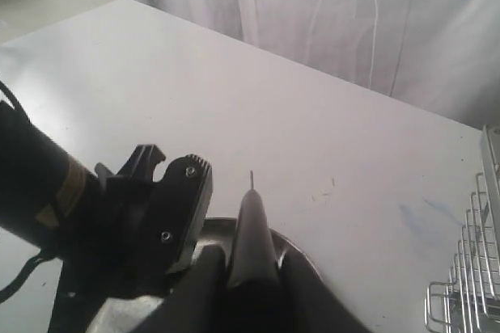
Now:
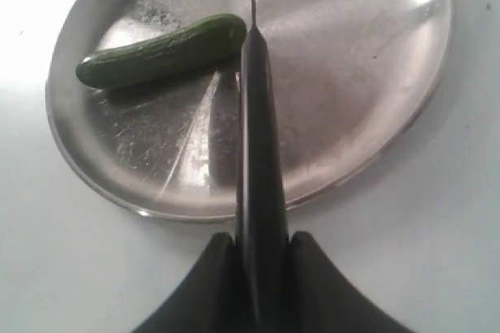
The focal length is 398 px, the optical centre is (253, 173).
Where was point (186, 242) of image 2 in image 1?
out of view
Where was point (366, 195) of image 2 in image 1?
out of view
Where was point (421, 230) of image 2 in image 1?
out of view
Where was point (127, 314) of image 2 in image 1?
out of view
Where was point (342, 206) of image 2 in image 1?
out of view
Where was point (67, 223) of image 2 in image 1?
out of view
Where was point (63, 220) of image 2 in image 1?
out of view
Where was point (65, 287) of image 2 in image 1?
out of view
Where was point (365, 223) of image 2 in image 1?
out of view
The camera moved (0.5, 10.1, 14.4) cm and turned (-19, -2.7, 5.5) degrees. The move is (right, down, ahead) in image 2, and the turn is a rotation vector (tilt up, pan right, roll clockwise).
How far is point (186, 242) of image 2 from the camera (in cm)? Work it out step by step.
Same point in image 1: out of view, so can't triangulate
Estimated depth ≈ 21.8 cm
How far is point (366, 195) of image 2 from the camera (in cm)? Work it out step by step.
Same point in image 1: out of view, so can't triangulate
Estimated depth ≈ 20.7 cm
